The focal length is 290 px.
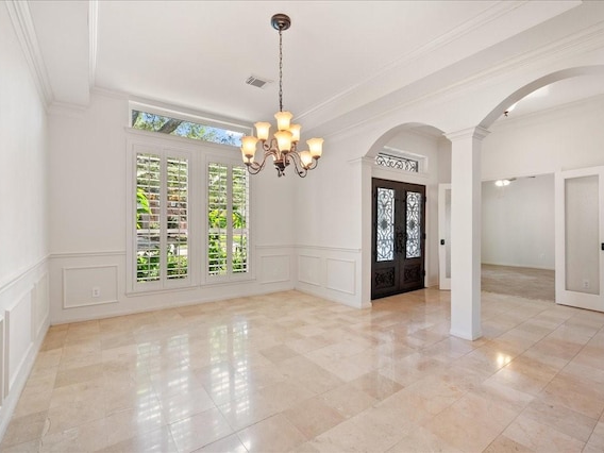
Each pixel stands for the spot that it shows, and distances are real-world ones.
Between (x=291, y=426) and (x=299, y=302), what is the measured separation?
3188 millimetres

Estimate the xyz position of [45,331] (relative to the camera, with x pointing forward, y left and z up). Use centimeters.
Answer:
(350, 309, -126)

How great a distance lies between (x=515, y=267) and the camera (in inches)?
371

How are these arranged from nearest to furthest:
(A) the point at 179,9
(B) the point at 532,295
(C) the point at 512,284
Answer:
1. (A) the point at 179,9
2. (B) the point at 532,295
3. (C) the point at 512,284

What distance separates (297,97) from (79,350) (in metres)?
4.21

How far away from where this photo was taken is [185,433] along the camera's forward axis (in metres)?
1.89

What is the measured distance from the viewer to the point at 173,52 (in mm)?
3327

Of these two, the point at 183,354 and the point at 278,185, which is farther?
the point at 278,185

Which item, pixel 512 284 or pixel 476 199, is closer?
pixel 476 199

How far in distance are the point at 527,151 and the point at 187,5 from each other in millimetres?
5976

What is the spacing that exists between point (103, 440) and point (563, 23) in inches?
180

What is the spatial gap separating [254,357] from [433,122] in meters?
3.49

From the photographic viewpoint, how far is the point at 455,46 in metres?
3.01

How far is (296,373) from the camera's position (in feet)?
8.73

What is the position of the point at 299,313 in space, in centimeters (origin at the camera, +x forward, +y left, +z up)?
(453, 4, -133)

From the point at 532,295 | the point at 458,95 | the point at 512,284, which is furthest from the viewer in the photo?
the point at 512,284

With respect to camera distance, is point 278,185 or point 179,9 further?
point 278,185

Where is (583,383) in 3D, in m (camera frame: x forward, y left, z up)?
(2.52, -2.38, -1.33)

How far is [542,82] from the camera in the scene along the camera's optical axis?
296 centimetres

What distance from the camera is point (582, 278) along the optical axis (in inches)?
194

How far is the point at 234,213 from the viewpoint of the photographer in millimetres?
5373

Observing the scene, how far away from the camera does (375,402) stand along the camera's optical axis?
7.31 ft

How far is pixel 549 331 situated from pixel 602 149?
3.15m
